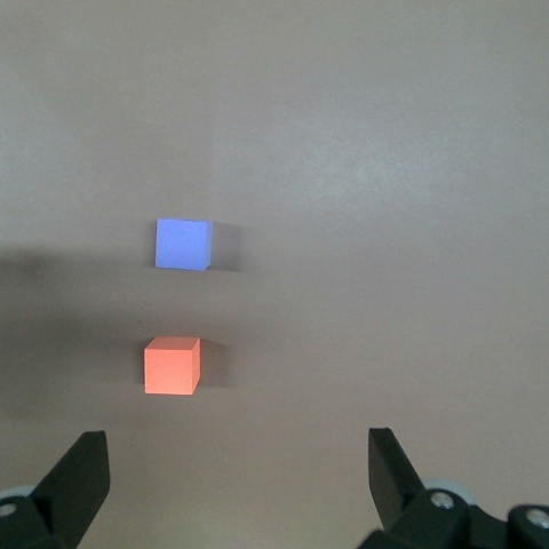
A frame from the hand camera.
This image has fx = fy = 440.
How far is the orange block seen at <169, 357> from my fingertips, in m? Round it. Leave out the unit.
0.42

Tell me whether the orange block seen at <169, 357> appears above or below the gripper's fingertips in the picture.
above

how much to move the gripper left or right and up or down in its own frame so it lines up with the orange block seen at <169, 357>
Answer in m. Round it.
left 0.11, down 0.09

